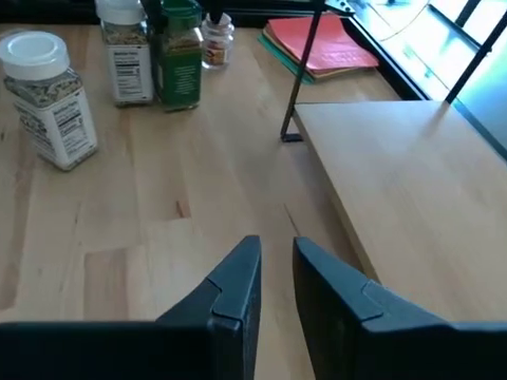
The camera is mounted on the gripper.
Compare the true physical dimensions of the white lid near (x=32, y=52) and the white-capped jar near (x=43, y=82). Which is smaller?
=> white lid
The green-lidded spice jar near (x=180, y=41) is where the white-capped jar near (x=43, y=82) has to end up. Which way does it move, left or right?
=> right
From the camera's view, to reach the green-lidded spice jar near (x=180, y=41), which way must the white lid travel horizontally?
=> right
